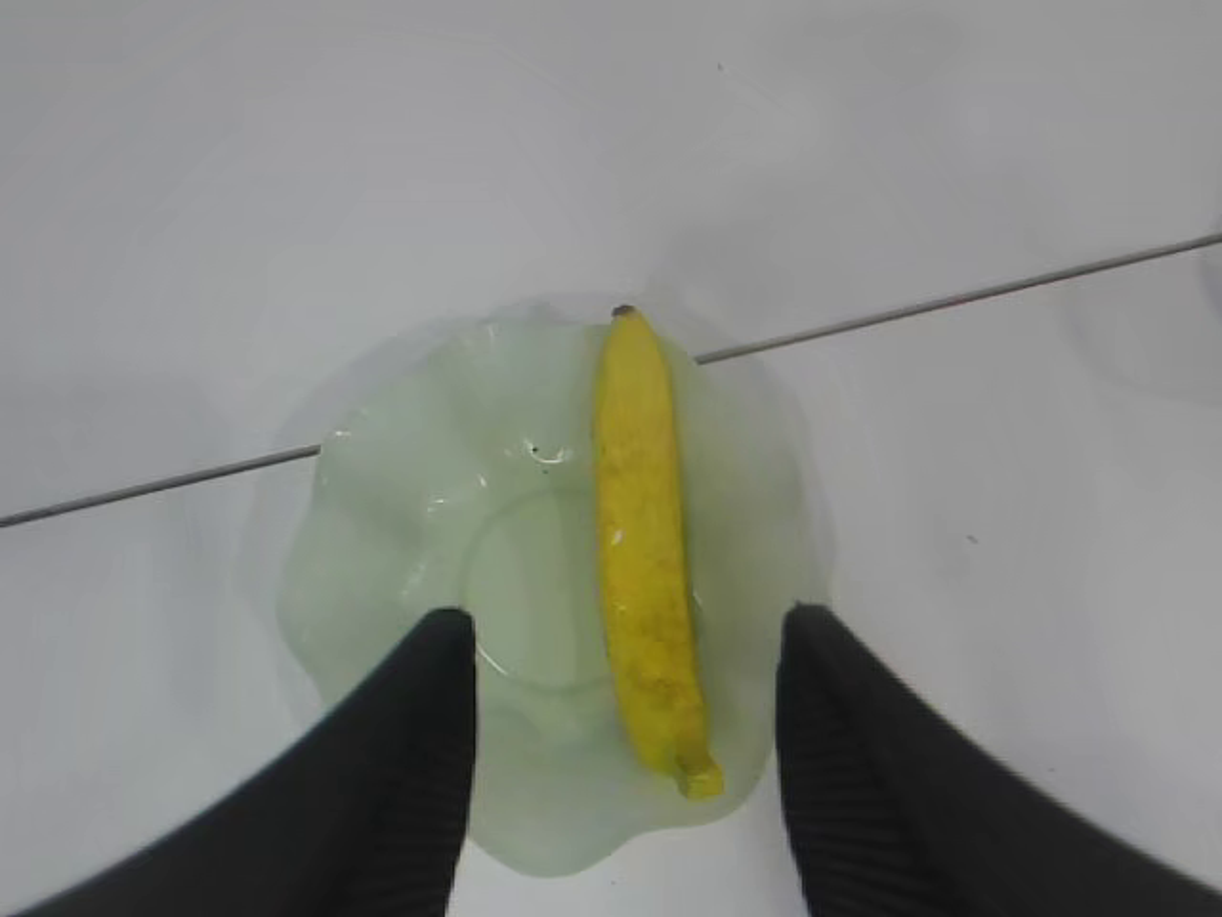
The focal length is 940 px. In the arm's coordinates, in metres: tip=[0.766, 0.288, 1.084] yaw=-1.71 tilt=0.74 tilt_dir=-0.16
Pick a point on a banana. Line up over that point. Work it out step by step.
Banana: pixel (648, 554)
Going straight down, the gripper lands at: (601, 757)
Gap right in the picture ≈ 0.018 m
Gap up in the picture ≈ 0.078 m
Picture right, in the arm's axes = (cos(yaw), sin(yaw)) = (cos(-1.71), sin(-1.71)) = (-0.139, -0.990)
Picture up, in the arm's axes = (-sin(yaw), cos(yaw)) = (0.990, -0.139)
Move = gap right · picture right + gap up · picture up = 0.018 · (-0.139, -0.990) + 0.078 · (0.990, -0.139) = (0.075, -0.029) m
New position = tip + move = (0.766, 0.288) + (0.075, -0.029) = (0.841, 0.259) m
Length of the move = √(0.075² + (-0.029)²) = 0.080 m
Lined up to begin with (within 0.02 m)? 0.080 ≥ 0.02, so no
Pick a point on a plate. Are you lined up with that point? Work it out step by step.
Plate: pixel (384, 575)
Going straight down, the gripper lands at: (601, 757)
Gap right in the picture ≈ -0.094 m
Gap up in the picture ≈ 0.071 m
Picture right, in the arm's axes = (cos(yaw), sin(yaw)) = (cos(-1.71), sin(-1.71)) = (-0.139, -0.990)
Picture up, in the arm's axes = (-sin(yaw), cos(yaw)) = (0.990, -0.139)
Move = gap right · picture right + gap up · picture up = -0.094 · (-0.139, -0.990) + 0.071 · (0.990, -0.139) = (0.083, 0.083) m
New position = tip + move = (0.766, 0.288) + (0.083, 0.083) = (0.849, 0.371) m
Length of the move = √(0.083² + 0.083²) = 0.117 m
Lined up (within 0.02 m)? 0.117 ≥ 0.02, so no
